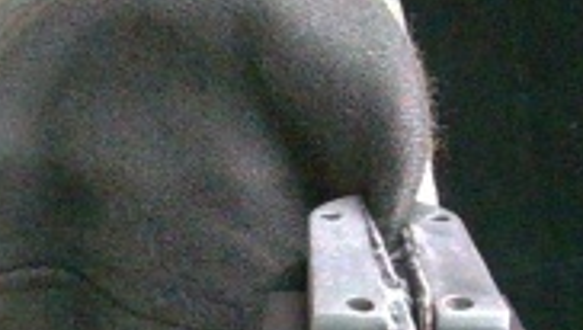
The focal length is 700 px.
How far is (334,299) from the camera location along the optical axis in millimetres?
84

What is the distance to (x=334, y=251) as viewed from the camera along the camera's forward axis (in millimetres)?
99

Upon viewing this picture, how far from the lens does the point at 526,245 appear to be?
4.534 feet

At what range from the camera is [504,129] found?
1.449 m

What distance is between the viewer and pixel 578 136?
1.315 m

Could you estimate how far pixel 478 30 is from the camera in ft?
5.003

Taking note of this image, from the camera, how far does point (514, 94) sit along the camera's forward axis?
1437 millimetres

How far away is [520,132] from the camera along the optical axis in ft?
4.657

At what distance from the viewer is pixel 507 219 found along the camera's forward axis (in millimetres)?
1424
